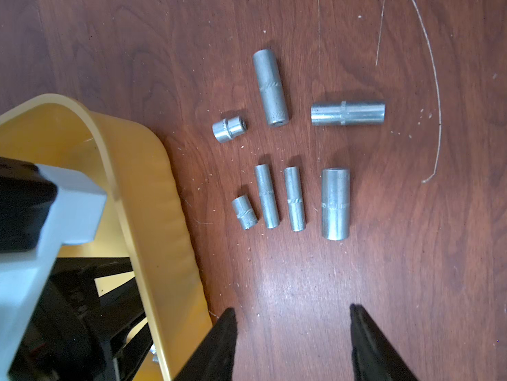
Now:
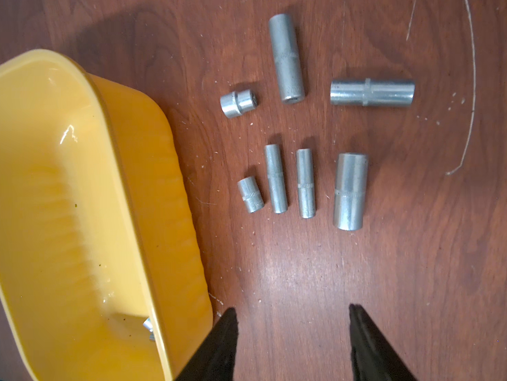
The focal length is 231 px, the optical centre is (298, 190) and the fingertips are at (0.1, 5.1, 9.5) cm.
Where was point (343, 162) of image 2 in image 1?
[327, 177]
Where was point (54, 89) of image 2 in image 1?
[60, 127]
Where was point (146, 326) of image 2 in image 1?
[151, 351]
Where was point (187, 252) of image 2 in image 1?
[186, 270]
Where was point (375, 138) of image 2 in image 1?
[355, 153]
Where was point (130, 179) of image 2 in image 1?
[131, 205]
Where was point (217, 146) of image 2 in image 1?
[212, 169]
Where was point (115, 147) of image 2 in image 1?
[117, 177]
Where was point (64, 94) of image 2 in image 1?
[68, 130]
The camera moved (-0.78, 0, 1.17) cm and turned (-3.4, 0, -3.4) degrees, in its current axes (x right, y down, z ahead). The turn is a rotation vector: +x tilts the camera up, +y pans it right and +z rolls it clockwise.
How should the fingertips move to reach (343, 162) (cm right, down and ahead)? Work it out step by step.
In image 1: (327, 177)
Lens distortion: small
Without the rotation = (327, 177) rotated by (3.4, 0, 3.4) degrees = (328, 165)
Shift in x = 328 - 343 = -15 px
Pixels from centre = 328 - 298 = 30 px
Depth = (focal length · move right - pixels from centre · move ahead) / shift = (231 · (-0.78) - 30 · 1.17) / (-15) = (-180.18 - 35.1) / (-15) = -215.28 / (-15) = 14.4 cm
Right of the camera = (x - centre x) · depth / focal length = (343 - 298) · 14.4 / 231 = 2.8 cm
Down from the camera = (y - centre y) · depth / focal length = (162 - 190) · 14.4 / 231 = -1.7 cm
Offset = (right, down, depth) - fingertips = (2.8, -1.7, 14.4) - (0.1, 5.1, 9.5) = (2.7, -6.8, 4.9) cm
Between the fingers? no
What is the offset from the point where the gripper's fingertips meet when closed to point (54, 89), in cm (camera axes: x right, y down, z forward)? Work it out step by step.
In image 1: (60, 127)
Lens distortion: small
Without the rotation = (60, 127) rotated by (3.4, 0, 3.4) degrees = (60, 98)
Shift in y = 98 - 89 = 9 px, too small to triangulate
Estimated depth ≈ 17.2 cm
Right of the camera ≈ -18.2 cm
Down from the camera ≈ -7.0 cm
Offset = (right, down, depth) - fingertips = (-18.2, -7.0, 17.2) - (0.1, 5.1, 9.5) = (-18.3, -12.1, 7.7) cm
Between the fingers? no
